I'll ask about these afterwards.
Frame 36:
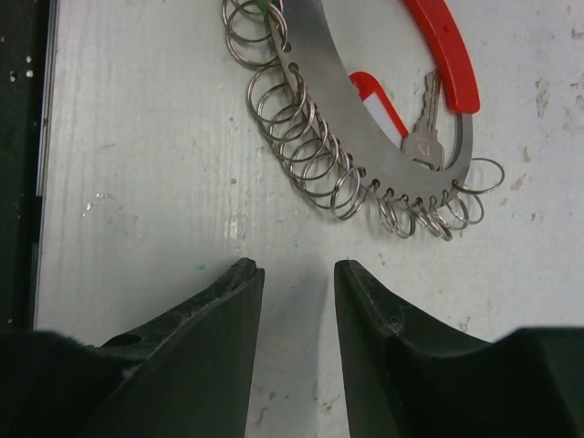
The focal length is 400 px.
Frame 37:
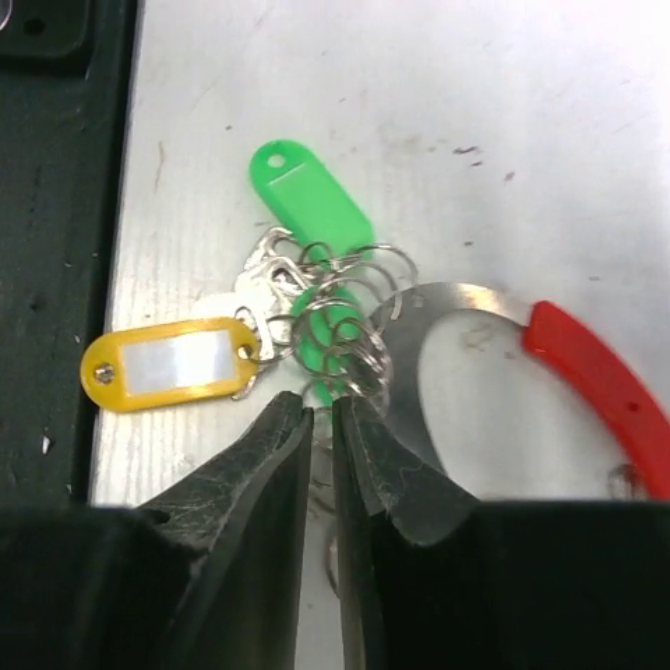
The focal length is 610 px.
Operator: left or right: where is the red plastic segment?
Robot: Right.
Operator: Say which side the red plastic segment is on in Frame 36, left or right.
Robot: Right.
